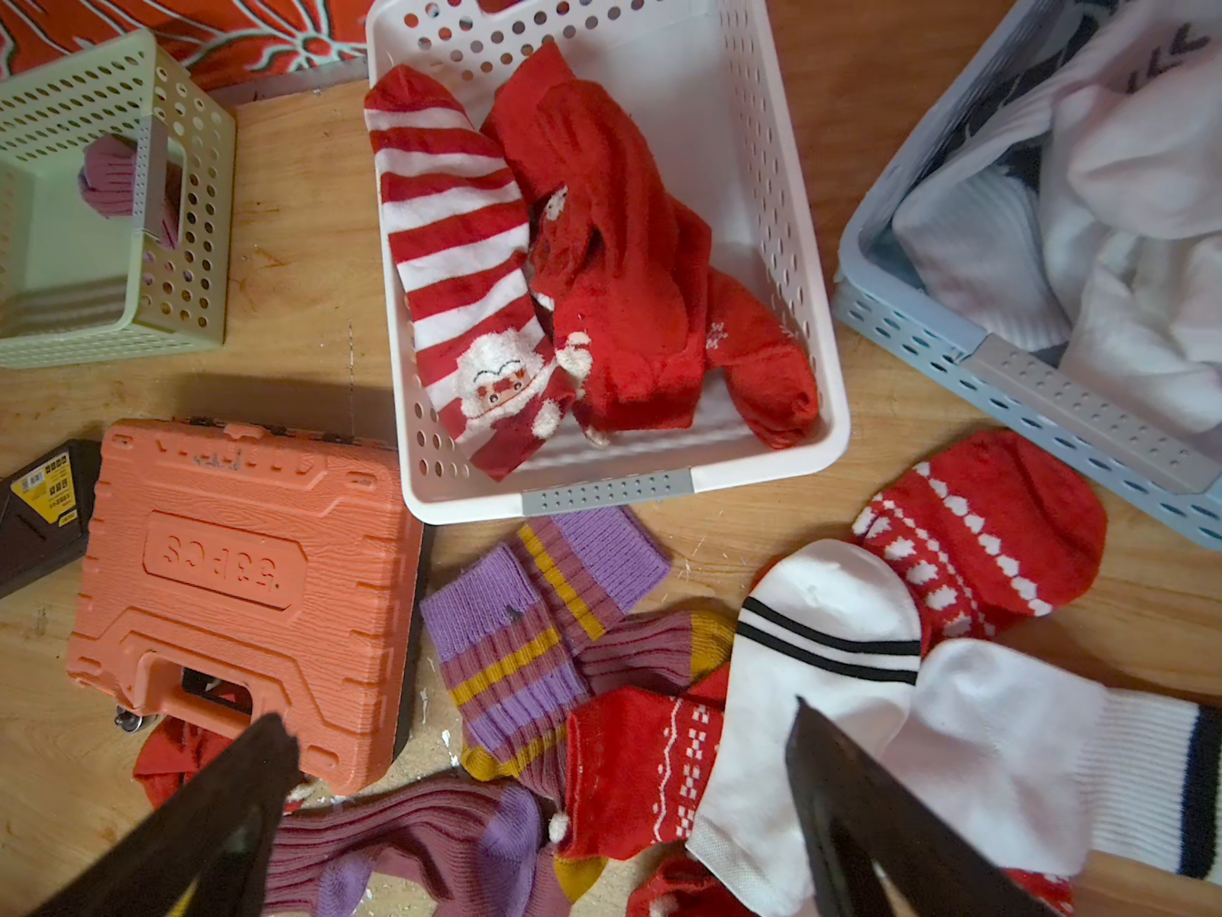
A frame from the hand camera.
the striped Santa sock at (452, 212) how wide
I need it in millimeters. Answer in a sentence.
A gripper closing on the striped Santa sock at (452, 212) needs an opening of about 69 millimeters.

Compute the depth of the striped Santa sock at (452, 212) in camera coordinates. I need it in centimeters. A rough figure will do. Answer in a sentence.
Looking through the camera, the striped Santa sock at (452, 212) is about 28 centimeters away.

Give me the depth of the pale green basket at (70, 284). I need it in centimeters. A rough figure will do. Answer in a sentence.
The pale green basket at (70, 284) lies at roughly 50 centimeters from the camera.

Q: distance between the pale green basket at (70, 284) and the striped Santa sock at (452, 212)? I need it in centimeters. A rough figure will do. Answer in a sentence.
Measured in 3D, the distance from the pale green basket at (70, 284) to the striped Santa sock at (452, 212) is 47 centimeters.

